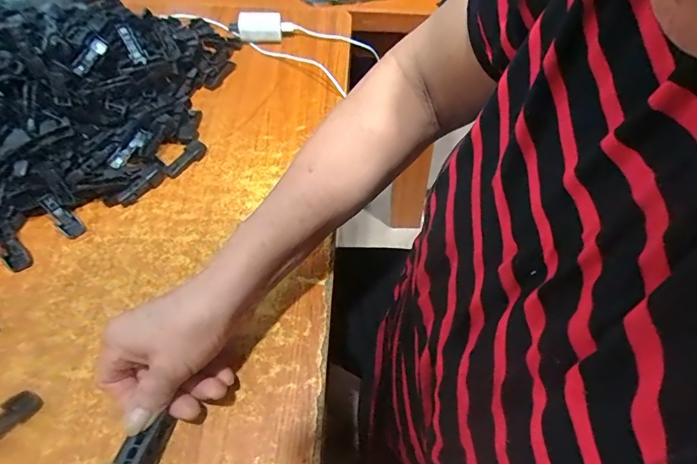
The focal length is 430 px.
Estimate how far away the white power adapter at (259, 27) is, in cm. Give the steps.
Edge pixels: (236, 27), (281, 27)
Actual size ≈ 6.0 cm
Size in pixels = 281 - 236 = 45 px
Depth = focal length · actual size / size in pixels = 430 · 6.0 / 45 = 57.3 cm
